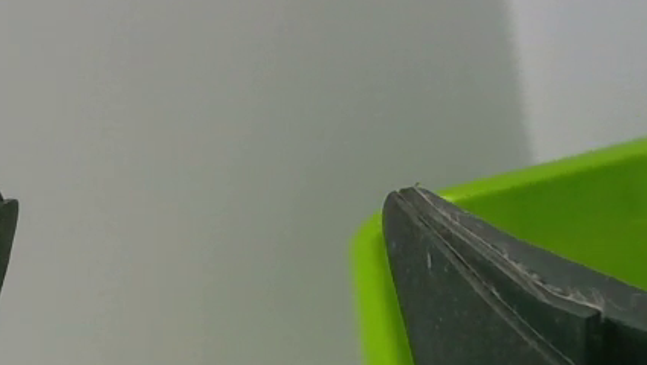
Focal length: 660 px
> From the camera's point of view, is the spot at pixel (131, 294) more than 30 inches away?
no
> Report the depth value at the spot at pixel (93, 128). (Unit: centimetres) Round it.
47 centimetres
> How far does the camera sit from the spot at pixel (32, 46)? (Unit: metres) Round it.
0.43 metres
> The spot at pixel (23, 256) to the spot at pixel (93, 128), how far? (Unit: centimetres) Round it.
11 centimetres
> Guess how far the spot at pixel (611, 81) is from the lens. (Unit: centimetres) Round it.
55 centimetres
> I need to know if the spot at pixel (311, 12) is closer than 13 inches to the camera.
no
